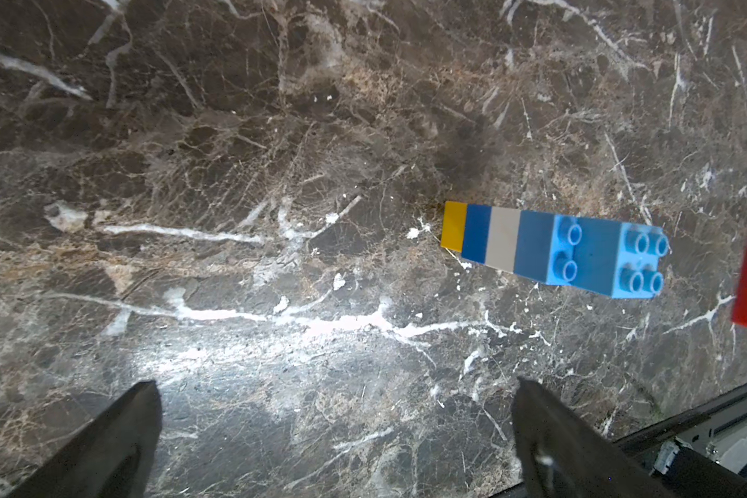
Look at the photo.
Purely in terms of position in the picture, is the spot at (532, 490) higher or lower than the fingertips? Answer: Lower
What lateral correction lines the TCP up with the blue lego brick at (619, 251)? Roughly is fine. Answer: Right 124 mm
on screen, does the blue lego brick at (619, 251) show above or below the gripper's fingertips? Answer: Above
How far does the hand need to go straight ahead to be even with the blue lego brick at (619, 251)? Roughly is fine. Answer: 67 mm
